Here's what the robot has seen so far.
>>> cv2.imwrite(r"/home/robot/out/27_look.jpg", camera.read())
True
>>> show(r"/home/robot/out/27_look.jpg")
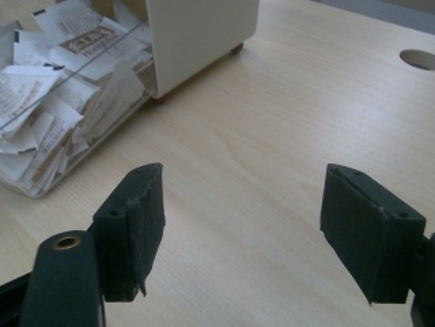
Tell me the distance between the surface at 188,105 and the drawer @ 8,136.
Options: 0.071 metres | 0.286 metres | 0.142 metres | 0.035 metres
0.142 metres
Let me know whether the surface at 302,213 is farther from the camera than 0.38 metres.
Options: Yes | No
No
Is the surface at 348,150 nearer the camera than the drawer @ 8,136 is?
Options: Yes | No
No
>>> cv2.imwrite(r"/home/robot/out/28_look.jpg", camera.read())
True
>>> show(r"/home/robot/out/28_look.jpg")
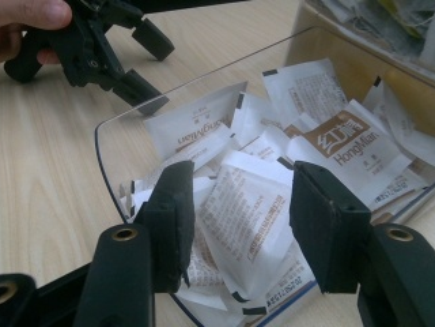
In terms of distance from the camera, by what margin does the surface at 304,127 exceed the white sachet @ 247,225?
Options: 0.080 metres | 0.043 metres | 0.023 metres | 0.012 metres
0.043 metres
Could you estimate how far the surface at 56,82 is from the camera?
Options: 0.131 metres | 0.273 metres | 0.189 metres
0.273 metres
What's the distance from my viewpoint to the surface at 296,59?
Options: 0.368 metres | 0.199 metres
0.199 metres
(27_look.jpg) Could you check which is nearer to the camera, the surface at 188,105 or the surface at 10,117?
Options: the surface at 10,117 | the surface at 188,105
the surface at 10,117
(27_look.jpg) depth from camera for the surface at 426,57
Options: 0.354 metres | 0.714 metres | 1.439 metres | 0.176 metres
0.354 metres
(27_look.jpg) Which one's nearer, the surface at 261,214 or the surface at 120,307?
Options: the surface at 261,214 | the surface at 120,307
the surface at 120,307
